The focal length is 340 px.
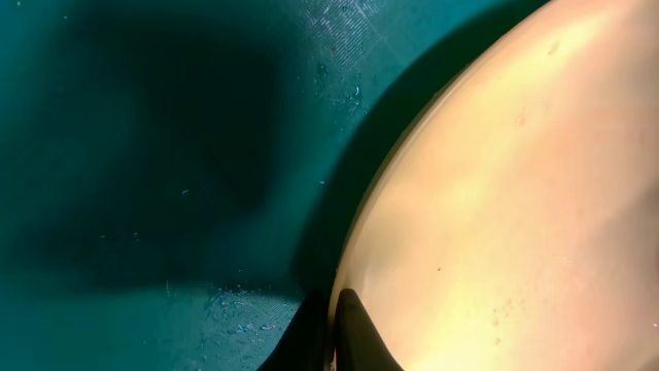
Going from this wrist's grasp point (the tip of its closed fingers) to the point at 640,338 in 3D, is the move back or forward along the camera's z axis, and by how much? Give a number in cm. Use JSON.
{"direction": "forward", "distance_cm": 3.8}

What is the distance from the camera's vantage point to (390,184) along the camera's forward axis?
9.4 centimetres

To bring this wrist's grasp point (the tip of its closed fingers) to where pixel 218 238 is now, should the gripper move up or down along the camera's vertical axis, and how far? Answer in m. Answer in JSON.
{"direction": "up", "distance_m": 0.020}

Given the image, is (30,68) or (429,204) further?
(429,204)

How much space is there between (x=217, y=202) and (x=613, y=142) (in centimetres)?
12.1

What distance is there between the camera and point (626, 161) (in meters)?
0.108

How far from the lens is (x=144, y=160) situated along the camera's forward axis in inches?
3.04

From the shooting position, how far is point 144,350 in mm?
94

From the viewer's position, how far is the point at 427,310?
108mm

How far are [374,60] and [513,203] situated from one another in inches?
2.49

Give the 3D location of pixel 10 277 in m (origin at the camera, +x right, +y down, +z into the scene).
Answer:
(-0.077, 0.022, 0.080)

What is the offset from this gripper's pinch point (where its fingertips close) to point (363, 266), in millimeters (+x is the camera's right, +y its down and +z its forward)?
(10, -10, 4)

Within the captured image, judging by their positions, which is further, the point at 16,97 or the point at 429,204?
the point at 429,204

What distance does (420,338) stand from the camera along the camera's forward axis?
4.30 inches

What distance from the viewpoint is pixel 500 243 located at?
10.7 cm

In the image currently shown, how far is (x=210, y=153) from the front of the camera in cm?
8.0

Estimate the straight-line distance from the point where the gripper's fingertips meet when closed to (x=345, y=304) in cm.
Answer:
1.5

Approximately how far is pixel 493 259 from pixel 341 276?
0.051m

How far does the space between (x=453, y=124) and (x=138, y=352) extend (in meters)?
0.110

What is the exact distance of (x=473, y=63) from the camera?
87 millimetres

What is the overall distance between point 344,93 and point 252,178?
0.031 meters

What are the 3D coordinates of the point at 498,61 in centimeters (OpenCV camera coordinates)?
(4.4, -3.3, 8.8)

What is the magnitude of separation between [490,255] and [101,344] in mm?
118

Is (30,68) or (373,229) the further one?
(373,229)

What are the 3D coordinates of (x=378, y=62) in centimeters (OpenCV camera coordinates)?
(1.1, -3.0, 8.1)
